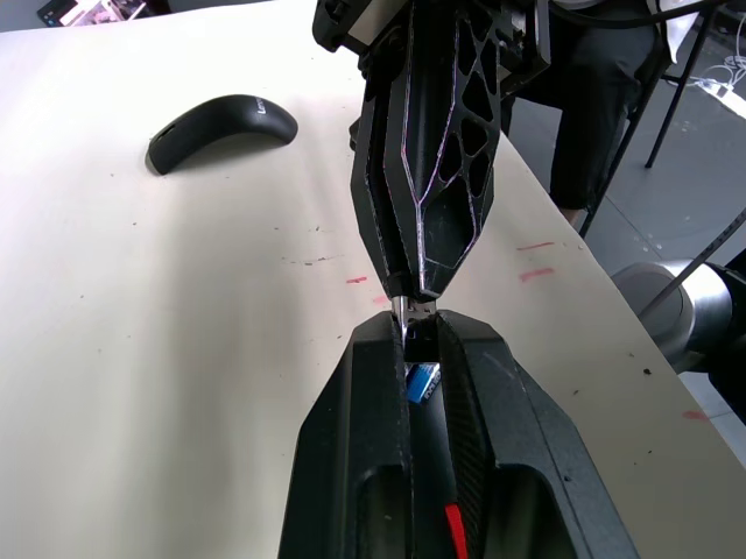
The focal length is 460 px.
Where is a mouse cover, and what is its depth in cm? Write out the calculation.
Position in the image: (223, 121)
Edge pixels: (148, 146), (287, 111)
Span in the image = √((287 − 148)² + (146 − 111)²) = 143 px
Physical span ≈ 10.9 cm
Depth = focal length × physical span ÷ span in the image = 460 × 10.9 ÷ 143 = 35.1 cm
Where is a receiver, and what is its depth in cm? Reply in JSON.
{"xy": [400, 312], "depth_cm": 9.5}
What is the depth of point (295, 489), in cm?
6.1
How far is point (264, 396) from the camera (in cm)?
21.6
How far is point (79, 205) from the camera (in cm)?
32.2
